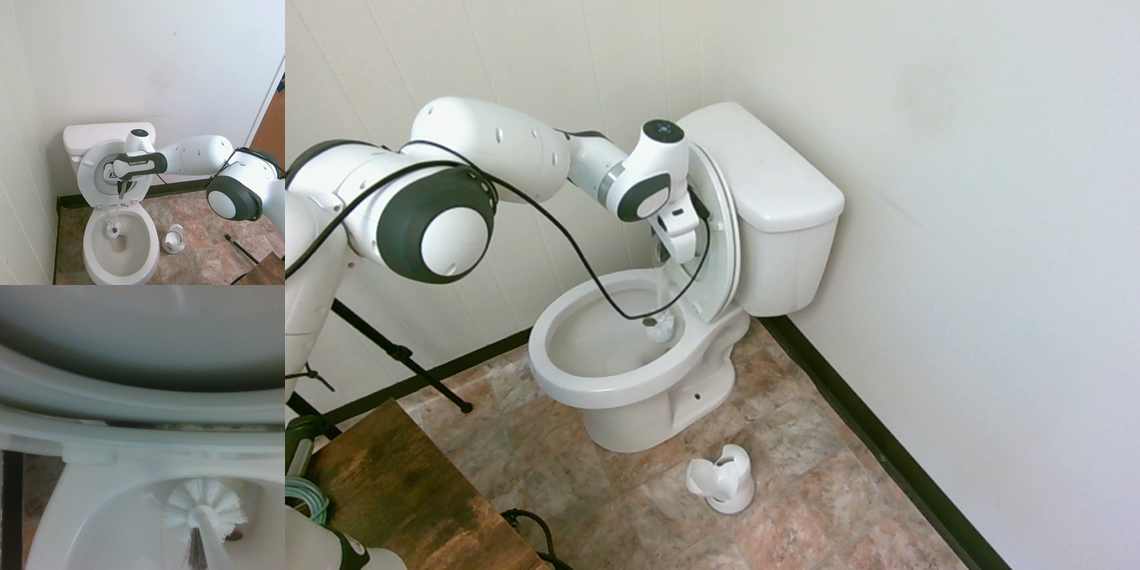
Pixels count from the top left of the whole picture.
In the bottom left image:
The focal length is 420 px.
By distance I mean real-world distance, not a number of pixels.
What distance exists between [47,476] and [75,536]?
1.459ft

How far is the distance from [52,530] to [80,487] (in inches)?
1.50

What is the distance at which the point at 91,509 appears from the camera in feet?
1.033

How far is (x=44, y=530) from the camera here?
0.314m

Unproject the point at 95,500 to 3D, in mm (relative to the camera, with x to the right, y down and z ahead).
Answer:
(-35, 55, 315)

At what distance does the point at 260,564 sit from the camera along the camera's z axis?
1.639ft

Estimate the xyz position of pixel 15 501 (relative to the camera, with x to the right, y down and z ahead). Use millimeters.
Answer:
(-206, 120, 681)

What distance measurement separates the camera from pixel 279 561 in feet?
1.594

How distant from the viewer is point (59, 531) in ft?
1.033

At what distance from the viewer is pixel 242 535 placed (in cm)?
53.8

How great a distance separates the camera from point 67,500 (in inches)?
12.41

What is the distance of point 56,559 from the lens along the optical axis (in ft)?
1.030
